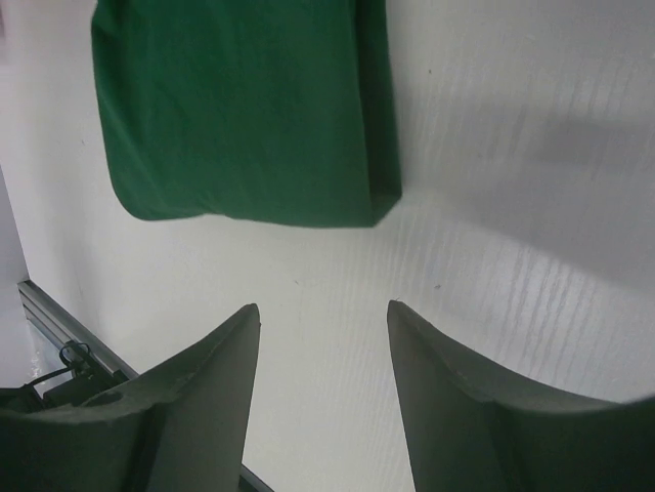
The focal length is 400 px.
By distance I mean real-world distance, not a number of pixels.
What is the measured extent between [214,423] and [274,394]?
240mm

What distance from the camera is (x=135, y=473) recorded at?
6.3cm

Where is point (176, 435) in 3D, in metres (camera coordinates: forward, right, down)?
(0.072, -0.026, 0.030)

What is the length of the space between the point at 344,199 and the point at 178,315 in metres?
0.248

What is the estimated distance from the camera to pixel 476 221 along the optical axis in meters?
0.177

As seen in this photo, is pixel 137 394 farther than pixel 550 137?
No

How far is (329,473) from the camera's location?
1.044 ft

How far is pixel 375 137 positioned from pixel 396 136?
0.011 metres

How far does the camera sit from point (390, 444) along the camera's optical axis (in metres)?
0.268

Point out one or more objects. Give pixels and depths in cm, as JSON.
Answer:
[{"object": "shirt", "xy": [236, 114], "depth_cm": 21.5}]

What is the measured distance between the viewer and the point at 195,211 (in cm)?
27.6

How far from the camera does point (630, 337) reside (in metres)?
0.155

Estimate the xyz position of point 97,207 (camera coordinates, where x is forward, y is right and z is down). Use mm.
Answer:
(415, -233, -63)

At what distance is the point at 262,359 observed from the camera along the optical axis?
318mm

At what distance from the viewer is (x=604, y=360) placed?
16.3 cm

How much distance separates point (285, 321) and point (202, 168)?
12.0 centimetres

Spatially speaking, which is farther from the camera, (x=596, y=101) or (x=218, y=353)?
(x=596, y=101)

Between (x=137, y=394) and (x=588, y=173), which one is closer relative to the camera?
(x=137, y=394)
